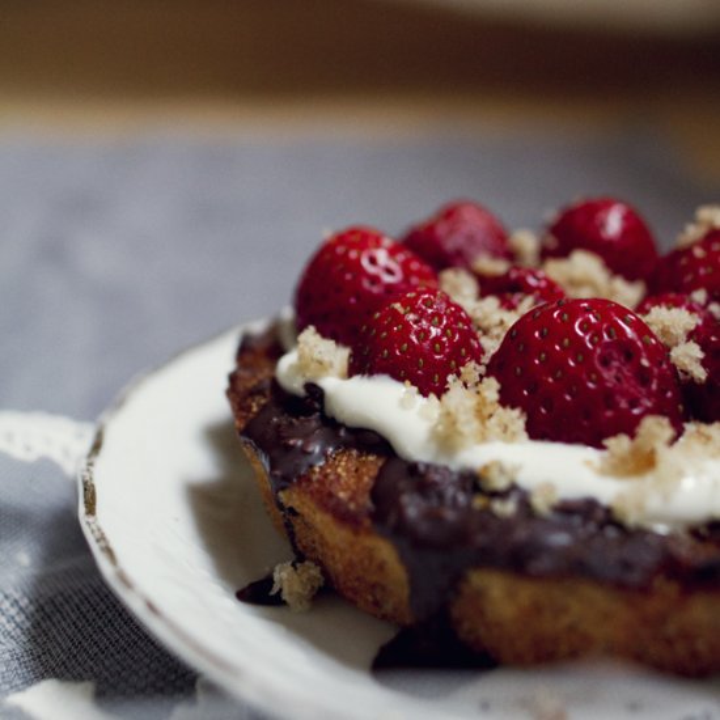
true width of the red strawberry at (585, 372): 2.7 cm
length (the cake crumb at (592, 279)): 1.8 cm
